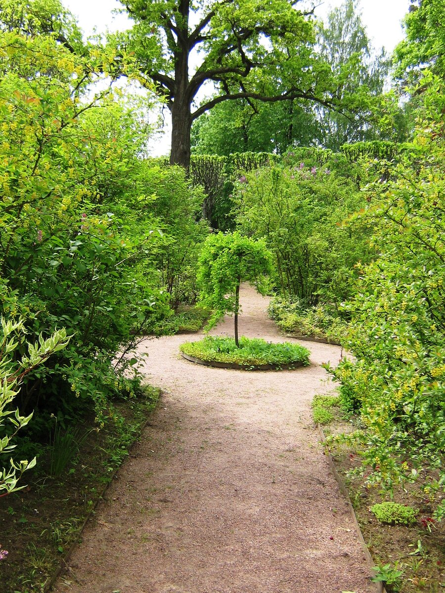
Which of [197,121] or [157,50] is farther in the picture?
[197,121]

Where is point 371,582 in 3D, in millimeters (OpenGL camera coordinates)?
(840, -1611, -2633)

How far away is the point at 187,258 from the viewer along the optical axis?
1244 cm

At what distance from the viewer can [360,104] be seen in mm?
15422

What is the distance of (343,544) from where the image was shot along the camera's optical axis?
119 inches

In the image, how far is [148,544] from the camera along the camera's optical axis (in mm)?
3014

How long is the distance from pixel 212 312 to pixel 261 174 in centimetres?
422

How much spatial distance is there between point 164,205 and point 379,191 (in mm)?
8844

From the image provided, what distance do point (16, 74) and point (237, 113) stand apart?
18236mm

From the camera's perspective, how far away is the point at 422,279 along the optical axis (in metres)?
2.95

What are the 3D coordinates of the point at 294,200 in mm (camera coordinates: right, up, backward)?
(1923, 2539, -12406)

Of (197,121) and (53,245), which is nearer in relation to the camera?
(53,245)

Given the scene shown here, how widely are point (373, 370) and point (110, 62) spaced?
2702 millimetres

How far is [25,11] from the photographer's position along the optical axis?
11.9 metres

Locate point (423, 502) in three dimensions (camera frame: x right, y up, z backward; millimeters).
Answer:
(1454, -1486, -3373)

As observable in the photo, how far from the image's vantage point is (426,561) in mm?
2689

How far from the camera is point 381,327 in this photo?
2967 millimetres

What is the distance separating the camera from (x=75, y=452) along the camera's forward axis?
3.81 meters

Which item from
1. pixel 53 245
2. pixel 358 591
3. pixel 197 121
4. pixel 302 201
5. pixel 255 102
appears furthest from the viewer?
pixel 197 121

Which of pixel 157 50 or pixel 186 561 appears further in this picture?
pixel 157 50

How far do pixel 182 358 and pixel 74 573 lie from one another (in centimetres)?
594

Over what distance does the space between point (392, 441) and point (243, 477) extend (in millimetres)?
1686

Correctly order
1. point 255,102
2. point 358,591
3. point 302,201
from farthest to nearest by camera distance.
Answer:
point 255,102, point 302,201, point 358,591
